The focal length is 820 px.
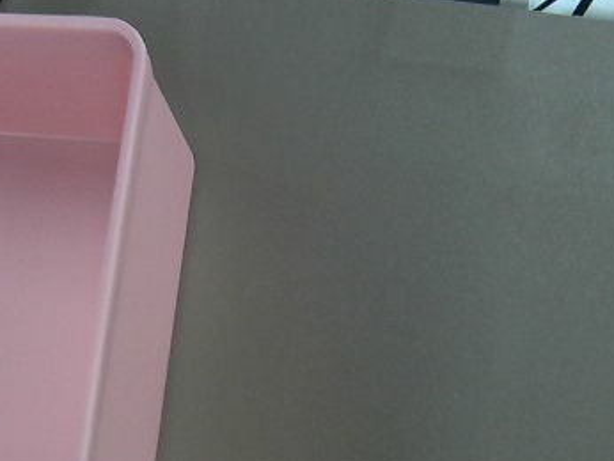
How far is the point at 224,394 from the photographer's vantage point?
13.37 inches

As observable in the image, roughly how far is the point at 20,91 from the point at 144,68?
0.091m

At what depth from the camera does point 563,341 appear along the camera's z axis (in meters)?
0.330

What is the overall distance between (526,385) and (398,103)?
0.423 feet

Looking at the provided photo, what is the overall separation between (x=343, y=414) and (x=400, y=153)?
0.112 meters

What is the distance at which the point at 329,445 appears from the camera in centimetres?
33.0

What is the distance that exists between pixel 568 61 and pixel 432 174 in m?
0.074

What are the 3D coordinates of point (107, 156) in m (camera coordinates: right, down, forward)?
(-0.090, -0.033, 0.367)

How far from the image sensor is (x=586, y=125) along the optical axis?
1.139 ft

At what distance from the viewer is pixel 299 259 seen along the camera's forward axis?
0.348 m

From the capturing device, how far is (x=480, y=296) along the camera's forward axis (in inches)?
13.26

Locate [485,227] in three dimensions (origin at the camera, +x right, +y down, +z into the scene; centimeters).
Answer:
(7.3, -0.1, 34.3)

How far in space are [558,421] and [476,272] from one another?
0.066 m

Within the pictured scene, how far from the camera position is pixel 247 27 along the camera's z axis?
14.74 inches

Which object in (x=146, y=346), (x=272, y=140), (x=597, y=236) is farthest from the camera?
(x=272, y=140)

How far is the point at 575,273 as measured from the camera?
0.335 meters

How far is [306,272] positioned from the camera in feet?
1.139

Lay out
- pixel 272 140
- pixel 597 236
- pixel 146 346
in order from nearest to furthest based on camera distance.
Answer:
pixel 146 346, pixel 597 236, pixel 272 140

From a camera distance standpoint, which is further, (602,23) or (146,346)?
(602,23)

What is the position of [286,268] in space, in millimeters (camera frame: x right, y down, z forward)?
(-9, 16, 348)

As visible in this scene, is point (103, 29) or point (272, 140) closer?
point (103, 29)

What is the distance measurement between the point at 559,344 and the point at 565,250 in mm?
38
